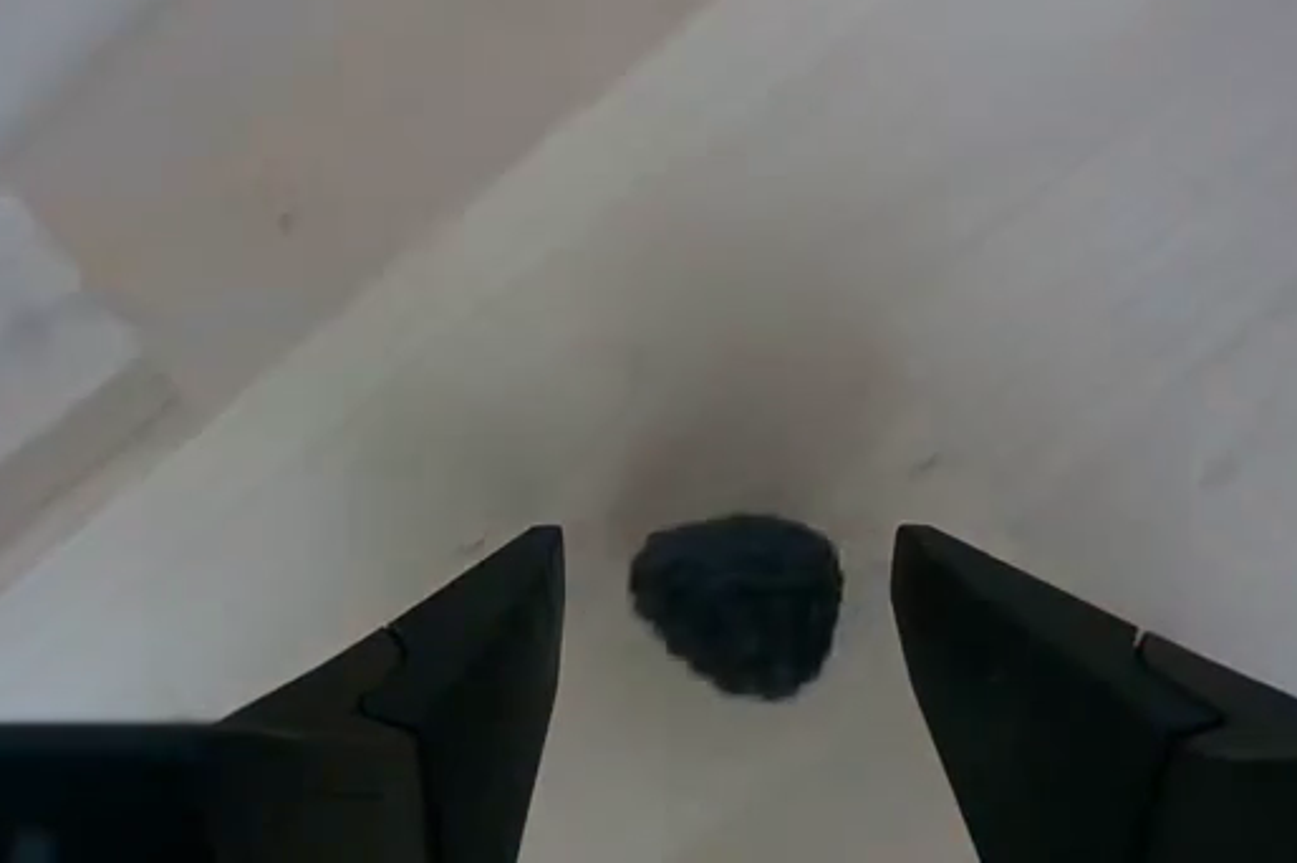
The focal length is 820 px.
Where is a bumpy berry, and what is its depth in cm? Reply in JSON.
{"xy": [740, 604], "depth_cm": 11.1}
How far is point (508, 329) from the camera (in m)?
0.12
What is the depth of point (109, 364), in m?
0.12
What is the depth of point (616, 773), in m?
0.12
